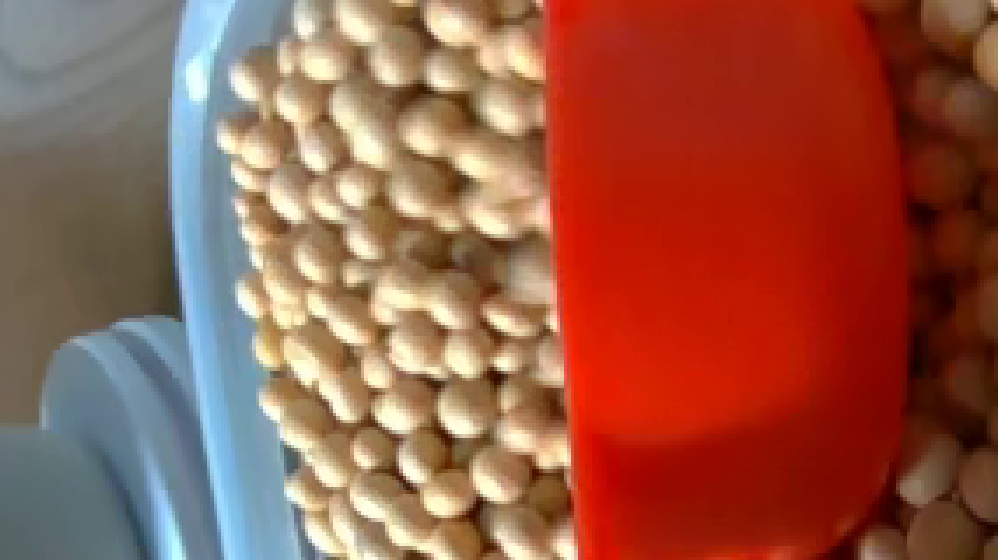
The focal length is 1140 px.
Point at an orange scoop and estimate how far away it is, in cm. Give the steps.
Location: (726, 148)
Endpoints: (570, 398), (906, 376)
Size in pixels = √((906 − 570)² + (398 − 376)²) = 337 px
Real size ≈ 2.8 cm
Depth = focal length × real size / size in pixels = 1140 × 2.8 / 337 = 9.5 cm
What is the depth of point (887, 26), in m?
0.097
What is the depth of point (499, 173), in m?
0.116
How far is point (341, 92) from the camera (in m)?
0.123
